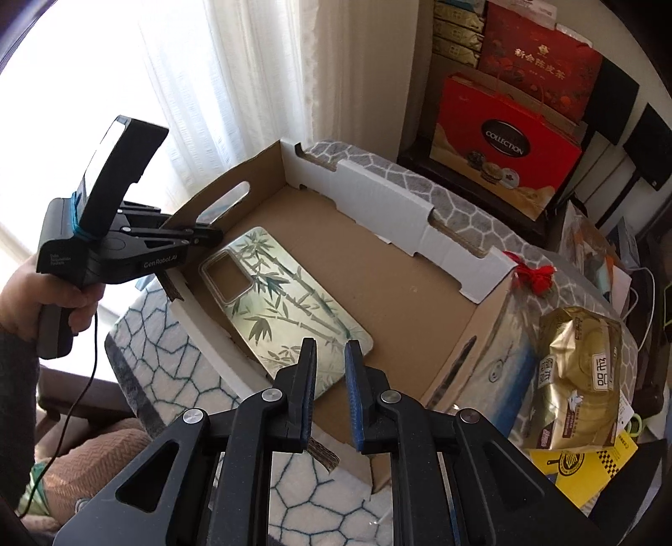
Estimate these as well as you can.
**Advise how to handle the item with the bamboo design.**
Grip it gently by its edges.

**Work out how far the point at <501, 220> is from the camera's viewpoint. (in millimetres)**
~521 mm

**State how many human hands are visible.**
One hand.

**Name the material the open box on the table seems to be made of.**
Cardboard.

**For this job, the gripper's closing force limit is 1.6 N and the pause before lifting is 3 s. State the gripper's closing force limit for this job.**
The closing force limit is 1.6 N.

**Need depth of the open cardboard box at <399, 273> from the camera. (in millimetres)**
~221 mm

**Which one's further back, the point at <469, 353> or the phone case at <285, 306>?**
the phone case at <285, 306>

